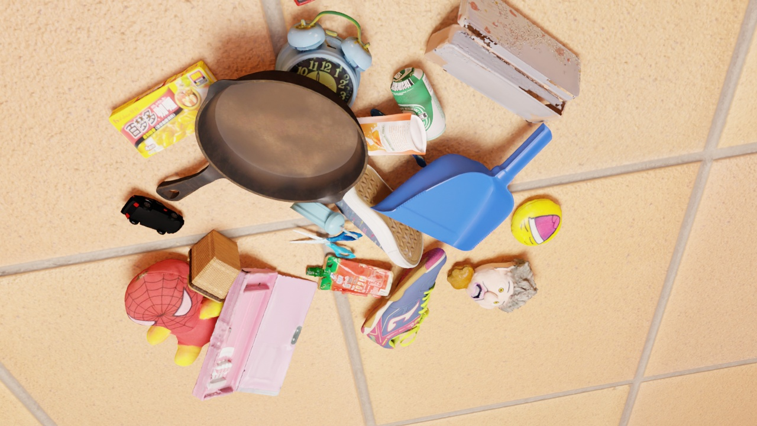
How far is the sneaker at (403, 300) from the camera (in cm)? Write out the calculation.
Edge pixels: (445, 252), (370, 339)
Real size across the view ≈ 21.1 cm
Apparent size = √((445 − 370)² + (339 − 252)²) = 115 px
Focal length ≈ 540 px
Depth = focal length × real size ÷ apparent size = 540 × 21.1 ÷ 115 = 99.1 cm
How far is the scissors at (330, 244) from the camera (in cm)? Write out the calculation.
Edge pixels: (290, 241), (355, 257)
Real size across the view ≈ 11.2 cm
Apparent size = √((355 − 290)² + (257 − 241)²) = 67 px
Depth = focal length × real size ÷ apparent size = 540 × 11.2 ÷ 67 = 90.3 cm
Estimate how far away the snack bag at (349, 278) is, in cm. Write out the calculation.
Edge pixels: (306, 268), (392, 282)
Real size across the view ≈ 15.7 cm
Apparent size = √((392 − 306)² + (282 − 268)²) = 87 px
Depth = focal length × real size ÷ apparent size = 540 × 15.7 ÷ 87 = 97.4 cm
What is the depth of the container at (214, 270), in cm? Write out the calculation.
Edge pixels: (214, 230), (214, 300)
Real size across the view ≈ 11.4 cm
Apparent size = 300 − 230 = 70 px
Depth = focal length × real size ÷ apparent size = 540 × 11.4 ÷ 70 = 87.9 cm
